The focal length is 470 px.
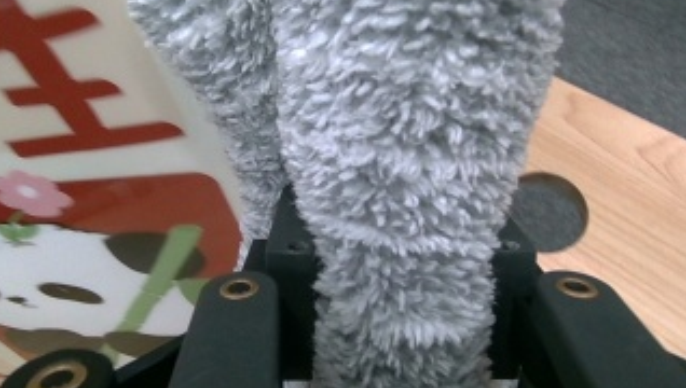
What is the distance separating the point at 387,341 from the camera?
0.241 feet

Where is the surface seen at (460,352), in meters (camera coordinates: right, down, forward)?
(0.018, 0.025, 0.074)

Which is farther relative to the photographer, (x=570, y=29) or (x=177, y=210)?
(x=570, y=29)

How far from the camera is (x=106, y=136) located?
118 mm

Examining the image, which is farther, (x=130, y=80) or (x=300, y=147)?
(x=130, y=80)

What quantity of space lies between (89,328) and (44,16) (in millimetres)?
149

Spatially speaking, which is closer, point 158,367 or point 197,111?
point 158,367

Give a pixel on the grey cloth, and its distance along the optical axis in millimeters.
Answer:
(404, 147), 68 millimeters

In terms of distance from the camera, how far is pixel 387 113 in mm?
67

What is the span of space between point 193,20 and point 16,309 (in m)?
0.172

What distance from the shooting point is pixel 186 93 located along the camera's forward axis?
0.292 feet

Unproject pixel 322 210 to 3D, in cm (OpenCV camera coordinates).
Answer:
(-0.3, 0.3, 7.4)

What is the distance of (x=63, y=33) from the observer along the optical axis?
0.096 metres

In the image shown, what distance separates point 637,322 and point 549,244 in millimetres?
216

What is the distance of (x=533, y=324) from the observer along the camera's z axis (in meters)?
0.071

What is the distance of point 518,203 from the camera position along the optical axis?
0.278 meters

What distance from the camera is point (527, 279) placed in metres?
0.075

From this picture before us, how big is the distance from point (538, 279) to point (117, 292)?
15.5cm
